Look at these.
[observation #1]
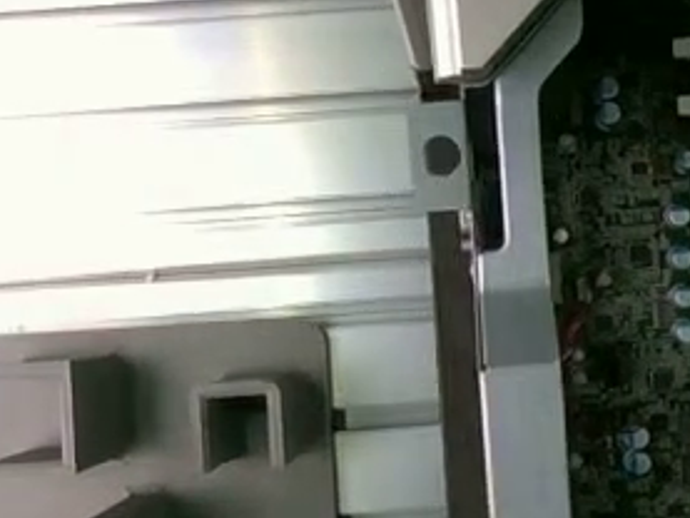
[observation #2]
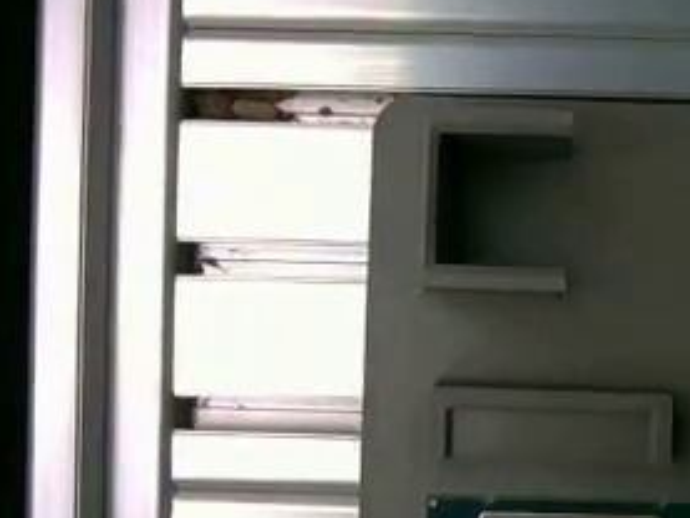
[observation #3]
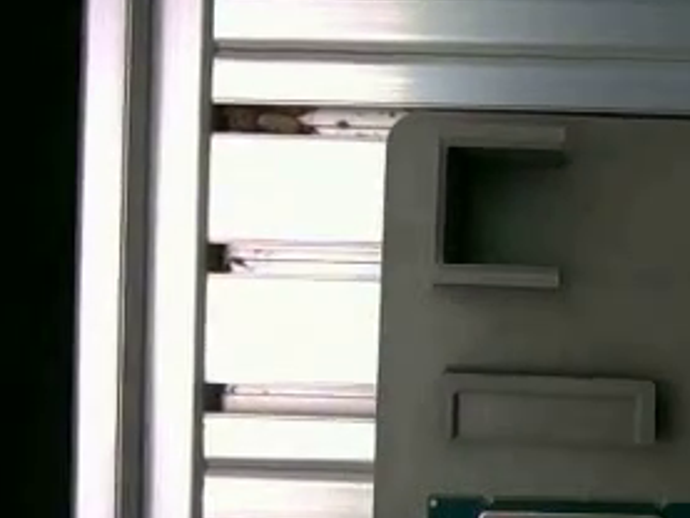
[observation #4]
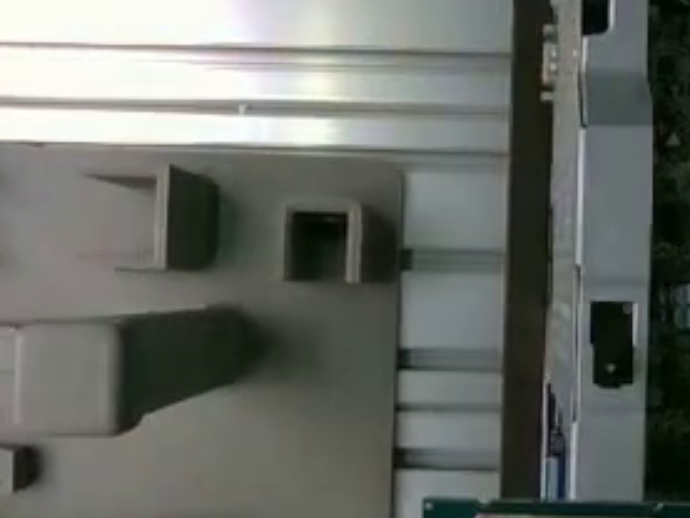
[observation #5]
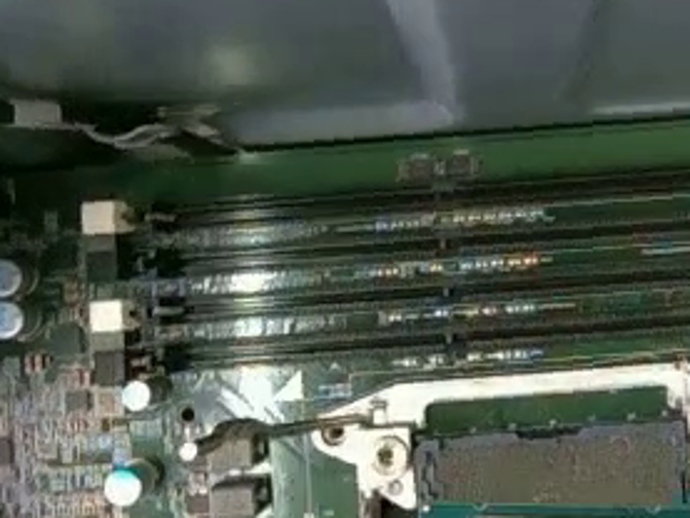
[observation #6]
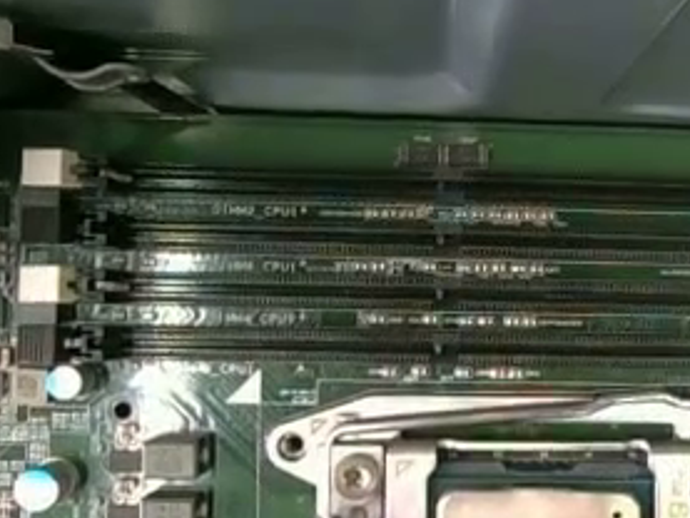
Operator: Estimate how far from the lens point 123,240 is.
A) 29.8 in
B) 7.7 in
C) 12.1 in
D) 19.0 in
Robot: B)
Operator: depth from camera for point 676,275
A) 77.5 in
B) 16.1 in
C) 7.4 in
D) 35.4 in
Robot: C)
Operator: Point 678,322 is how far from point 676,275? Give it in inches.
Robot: 0.4 in
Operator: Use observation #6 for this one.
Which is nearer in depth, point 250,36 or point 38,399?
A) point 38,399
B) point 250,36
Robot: B)
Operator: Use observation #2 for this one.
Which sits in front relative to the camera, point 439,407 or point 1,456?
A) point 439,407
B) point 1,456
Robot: A)
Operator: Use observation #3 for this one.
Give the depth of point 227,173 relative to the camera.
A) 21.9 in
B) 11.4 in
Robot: B)
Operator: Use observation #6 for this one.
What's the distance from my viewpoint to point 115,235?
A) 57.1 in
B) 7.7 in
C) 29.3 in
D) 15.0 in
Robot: B)
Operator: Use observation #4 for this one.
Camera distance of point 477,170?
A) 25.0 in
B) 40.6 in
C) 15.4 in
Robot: C)
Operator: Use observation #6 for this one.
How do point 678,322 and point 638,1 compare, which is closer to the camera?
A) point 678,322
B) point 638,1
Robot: B)
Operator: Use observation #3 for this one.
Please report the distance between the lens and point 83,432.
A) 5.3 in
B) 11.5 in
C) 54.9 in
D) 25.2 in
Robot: B)
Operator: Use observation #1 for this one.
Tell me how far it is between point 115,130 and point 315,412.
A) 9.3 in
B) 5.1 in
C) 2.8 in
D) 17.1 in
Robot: B)
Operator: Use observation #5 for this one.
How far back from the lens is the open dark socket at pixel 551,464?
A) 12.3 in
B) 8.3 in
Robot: B)
